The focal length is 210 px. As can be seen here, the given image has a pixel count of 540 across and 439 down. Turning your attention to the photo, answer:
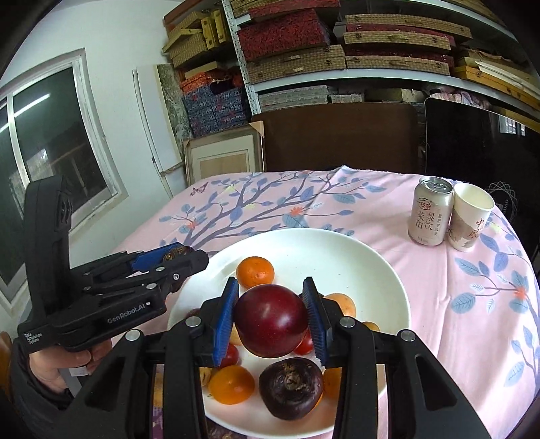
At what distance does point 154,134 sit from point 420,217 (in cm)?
151.0

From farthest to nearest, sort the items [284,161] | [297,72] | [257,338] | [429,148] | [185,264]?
[284,161] > [297,72] > [429,148] > [185,264] > [257,338]

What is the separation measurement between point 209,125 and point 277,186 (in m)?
1.151

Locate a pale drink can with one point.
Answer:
[430,211]

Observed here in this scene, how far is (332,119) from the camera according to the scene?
89.1 cm

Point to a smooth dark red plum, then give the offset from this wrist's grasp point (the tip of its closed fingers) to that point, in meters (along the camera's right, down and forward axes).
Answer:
(272, 320), offset (-0.001, 0.006, -0.037)

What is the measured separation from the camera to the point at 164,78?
3.480 feet

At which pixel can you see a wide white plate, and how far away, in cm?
(337, 257), 25.7 cm

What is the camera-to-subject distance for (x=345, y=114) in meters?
0.849

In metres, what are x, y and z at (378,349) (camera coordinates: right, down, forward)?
(0.041, 0.045, 0.062)

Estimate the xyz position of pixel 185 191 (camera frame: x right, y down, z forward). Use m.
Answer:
(-0.281, -0.127, 0.631)

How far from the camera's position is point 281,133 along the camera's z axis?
41.23 inches

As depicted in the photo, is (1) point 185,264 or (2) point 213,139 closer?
(1) point 185,264

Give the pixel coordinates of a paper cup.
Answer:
(470, 216)

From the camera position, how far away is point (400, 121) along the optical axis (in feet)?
2.409

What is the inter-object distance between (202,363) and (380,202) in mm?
387

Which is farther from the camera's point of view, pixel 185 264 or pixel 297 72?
pixel 297 72

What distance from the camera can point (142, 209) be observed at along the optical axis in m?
1.213

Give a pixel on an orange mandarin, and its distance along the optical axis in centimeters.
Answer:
[254,269], 23.6 centimeters

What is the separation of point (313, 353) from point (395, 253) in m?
0.180

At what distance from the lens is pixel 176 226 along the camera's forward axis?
45.2 cm

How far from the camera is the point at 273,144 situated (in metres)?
1.098
